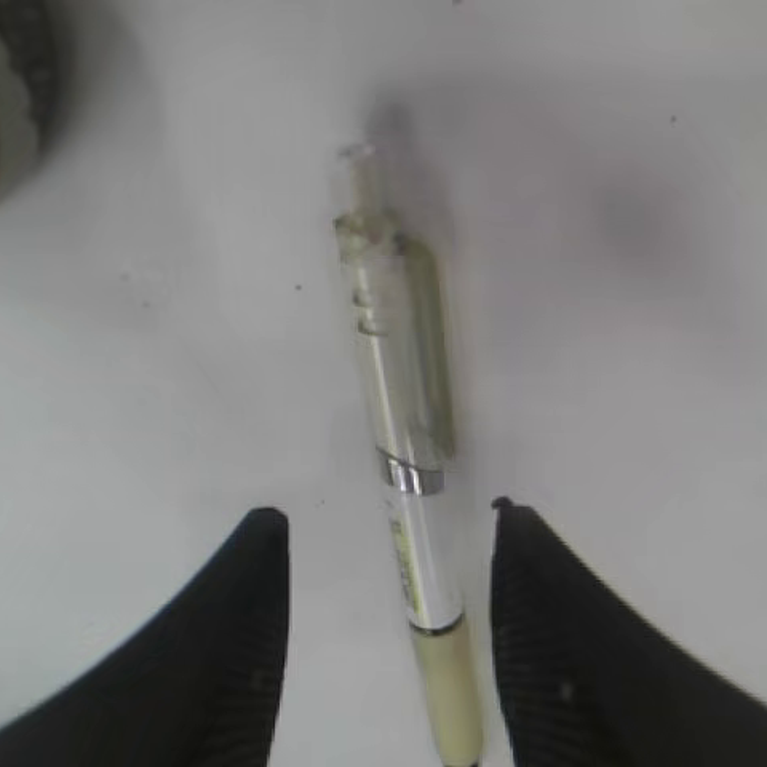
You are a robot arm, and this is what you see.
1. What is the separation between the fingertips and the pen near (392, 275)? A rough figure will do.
5 cm
